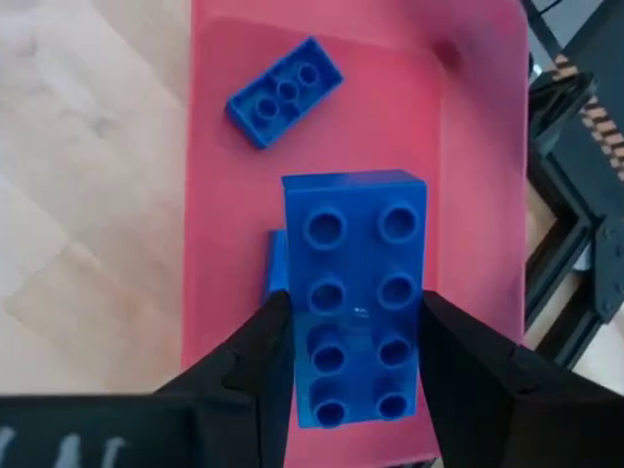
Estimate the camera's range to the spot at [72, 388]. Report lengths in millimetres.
about 216 millimetres
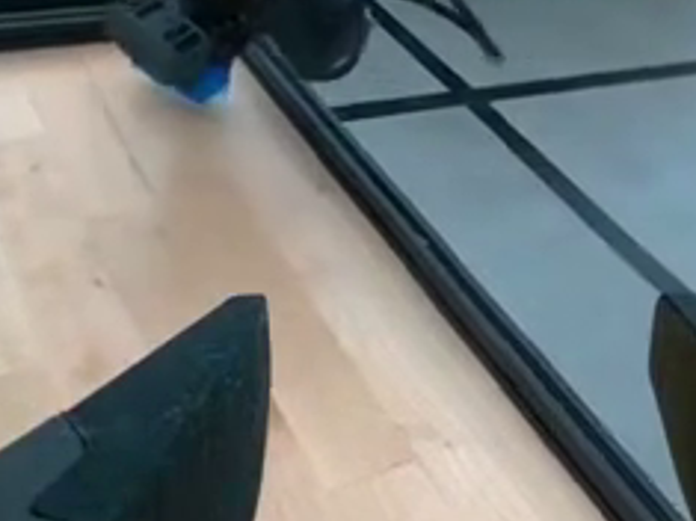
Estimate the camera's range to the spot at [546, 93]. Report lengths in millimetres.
about 2514 millimetres
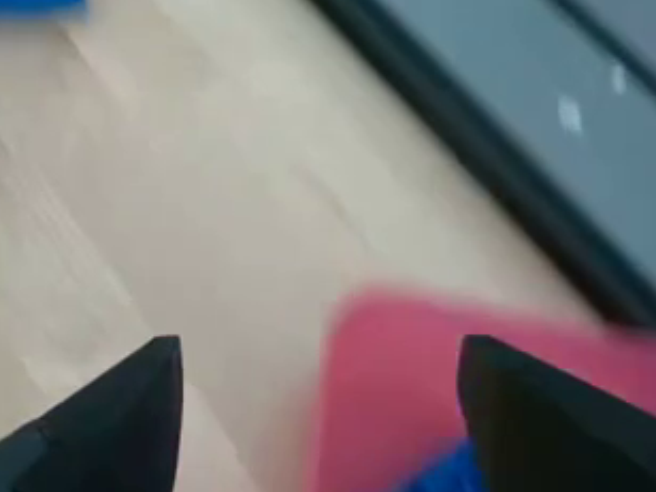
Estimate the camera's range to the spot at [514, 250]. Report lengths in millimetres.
about 310 millimetres
